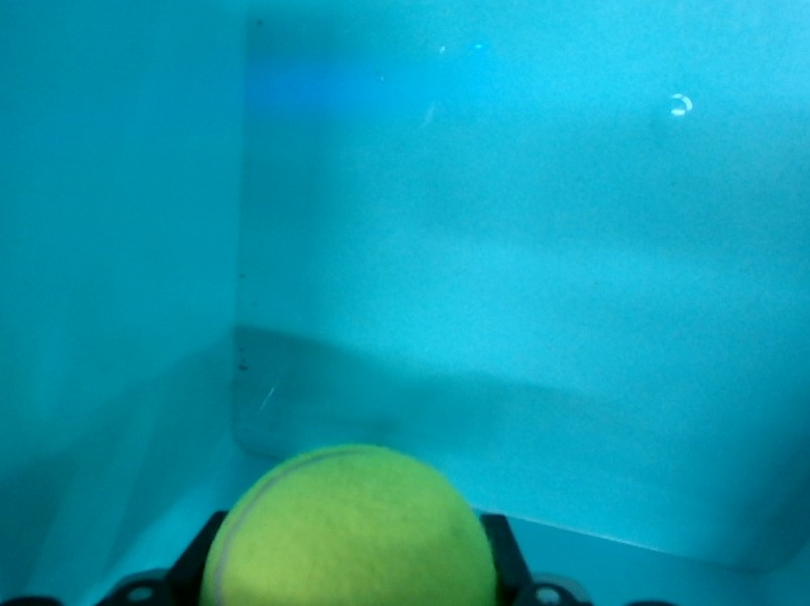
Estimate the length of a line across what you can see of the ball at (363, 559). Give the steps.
True size ≈ 6.6 cm
Edges: (208, 559), (492, 559)
Size in the image = 492 − 208 = 284 px
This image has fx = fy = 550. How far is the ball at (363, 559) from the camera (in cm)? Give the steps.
Depth = focal length × true size / size in the image = 550 × 6.6 / 284 = 12.8 cm
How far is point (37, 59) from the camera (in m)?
0.080
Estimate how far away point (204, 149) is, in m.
0.135
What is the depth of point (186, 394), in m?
0.162
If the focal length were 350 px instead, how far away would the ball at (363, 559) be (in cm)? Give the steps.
Depth = focal length × true size / size in the image = 350 × 6.6 / 284 = 8.1 cm
